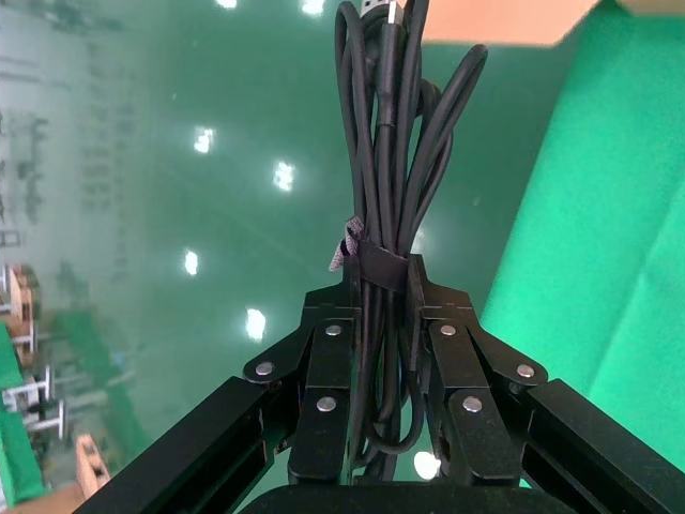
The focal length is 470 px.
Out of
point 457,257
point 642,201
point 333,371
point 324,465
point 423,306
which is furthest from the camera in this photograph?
point 457,257

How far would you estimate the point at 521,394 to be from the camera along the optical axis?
4.02 inches

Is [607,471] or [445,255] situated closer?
[607,471]

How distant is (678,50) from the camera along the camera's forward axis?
338 mm

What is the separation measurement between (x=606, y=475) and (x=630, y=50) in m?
0.389

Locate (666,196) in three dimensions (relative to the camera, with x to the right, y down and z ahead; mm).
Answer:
(252, -47, 352)

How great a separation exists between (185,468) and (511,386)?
7.0 cm

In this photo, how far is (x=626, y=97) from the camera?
366 millimetres

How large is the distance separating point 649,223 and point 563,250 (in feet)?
0.237

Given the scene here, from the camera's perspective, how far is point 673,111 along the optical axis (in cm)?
34.3

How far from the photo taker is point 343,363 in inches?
4.24

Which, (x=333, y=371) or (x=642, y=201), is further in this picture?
(x=642, y=201)

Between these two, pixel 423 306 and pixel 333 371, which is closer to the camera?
pixel 333 371

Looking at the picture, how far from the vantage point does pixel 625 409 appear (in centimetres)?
39.0

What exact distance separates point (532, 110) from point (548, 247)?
5.01 inches

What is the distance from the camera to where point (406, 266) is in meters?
0.152

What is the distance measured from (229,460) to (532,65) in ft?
1.434

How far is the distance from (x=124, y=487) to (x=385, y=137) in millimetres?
112

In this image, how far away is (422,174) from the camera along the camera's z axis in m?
0.150

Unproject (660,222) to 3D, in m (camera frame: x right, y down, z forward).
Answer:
(0.251, -0.028, 0.357)

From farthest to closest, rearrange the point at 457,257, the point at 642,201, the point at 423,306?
the point at 457,257, the point at 642,201, the point at 423,306

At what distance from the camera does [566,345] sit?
16.63 inches

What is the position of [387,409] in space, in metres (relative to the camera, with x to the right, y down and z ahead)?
(0.015, 0.051, 0.156)
